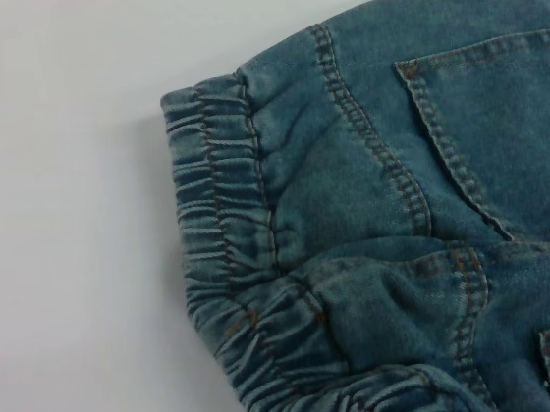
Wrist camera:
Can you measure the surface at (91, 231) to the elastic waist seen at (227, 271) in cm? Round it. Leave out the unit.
7
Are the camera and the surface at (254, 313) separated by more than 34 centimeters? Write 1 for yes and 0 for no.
0
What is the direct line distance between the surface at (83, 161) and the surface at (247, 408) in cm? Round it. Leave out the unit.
15
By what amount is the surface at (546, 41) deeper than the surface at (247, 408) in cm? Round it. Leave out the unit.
11
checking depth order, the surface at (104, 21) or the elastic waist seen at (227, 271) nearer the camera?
elastic waist seen at (227, 271)
